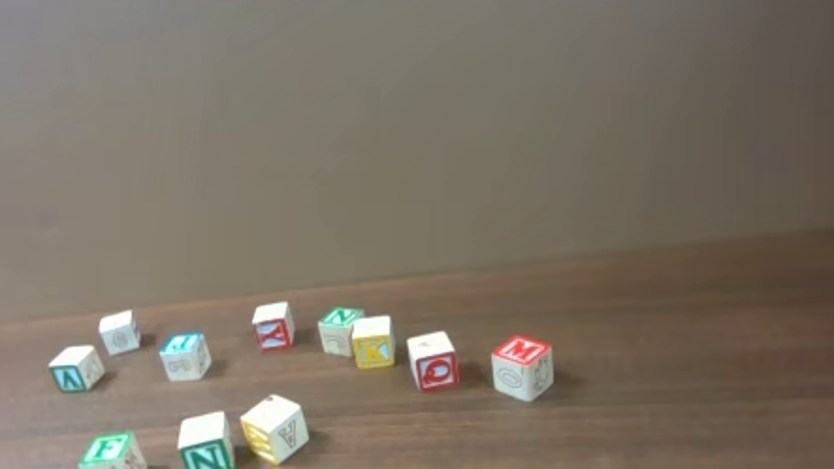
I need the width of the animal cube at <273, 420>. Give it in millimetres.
43 millimetres

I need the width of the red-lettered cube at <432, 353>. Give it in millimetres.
34 millimetres

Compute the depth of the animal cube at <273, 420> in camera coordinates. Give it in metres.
0.399 metres

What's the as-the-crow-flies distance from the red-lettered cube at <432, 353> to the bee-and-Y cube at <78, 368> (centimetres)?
31.4 centimetres

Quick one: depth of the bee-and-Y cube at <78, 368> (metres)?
0.535 metres

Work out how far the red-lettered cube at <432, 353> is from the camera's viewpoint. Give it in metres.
0.440 metres

